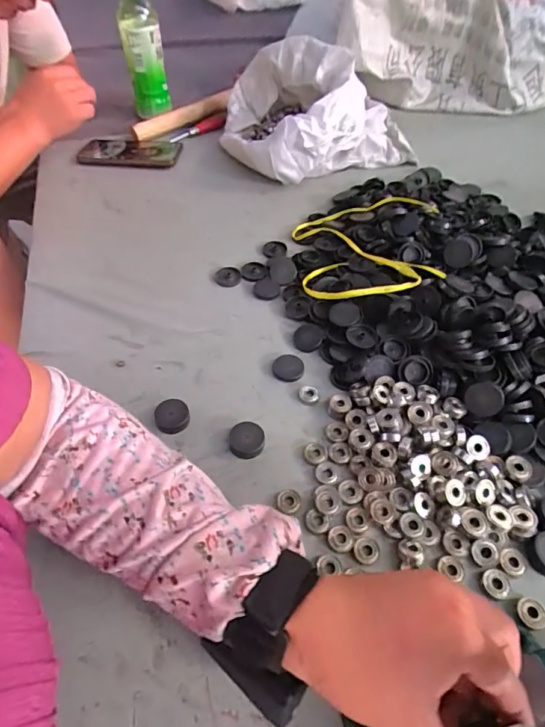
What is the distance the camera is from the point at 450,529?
36.3 centimetres

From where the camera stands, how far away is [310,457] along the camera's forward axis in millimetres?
408

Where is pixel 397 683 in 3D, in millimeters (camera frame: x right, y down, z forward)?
(61, 158, 218)

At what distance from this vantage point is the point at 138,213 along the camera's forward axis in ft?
2.13

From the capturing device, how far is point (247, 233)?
0.61 m

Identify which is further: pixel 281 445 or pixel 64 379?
pixel 281 445

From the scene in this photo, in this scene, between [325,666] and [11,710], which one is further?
[325,666]

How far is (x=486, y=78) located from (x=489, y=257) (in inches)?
21.20

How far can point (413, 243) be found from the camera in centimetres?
54.0

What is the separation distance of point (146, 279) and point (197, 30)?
2.755 feet

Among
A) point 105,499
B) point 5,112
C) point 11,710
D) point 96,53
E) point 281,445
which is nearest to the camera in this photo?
point 11,710

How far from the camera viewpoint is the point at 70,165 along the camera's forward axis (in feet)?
2.36

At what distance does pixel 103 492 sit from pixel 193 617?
9.0 cm

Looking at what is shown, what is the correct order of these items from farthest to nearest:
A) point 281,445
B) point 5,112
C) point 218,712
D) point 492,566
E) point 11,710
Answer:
point 5,112 > point 281,445 > point 492,566 > point 218,712 > point 11,710

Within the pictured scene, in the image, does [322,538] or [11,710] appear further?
[322,538]

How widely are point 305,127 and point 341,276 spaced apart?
256 millimetres

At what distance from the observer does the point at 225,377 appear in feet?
1.53

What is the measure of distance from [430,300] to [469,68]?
2.210 ft

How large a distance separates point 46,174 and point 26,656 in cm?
67.8

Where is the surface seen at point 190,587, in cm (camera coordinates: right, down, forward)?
(-4.6, 12.6, 25.0)

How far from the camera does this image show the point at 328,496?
1.238ft

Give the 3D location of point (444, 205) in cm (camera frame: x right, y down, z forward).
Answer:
(24.0, -22.0, 61.8)

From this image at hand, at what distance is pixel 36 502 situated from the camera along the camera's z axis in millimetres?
277
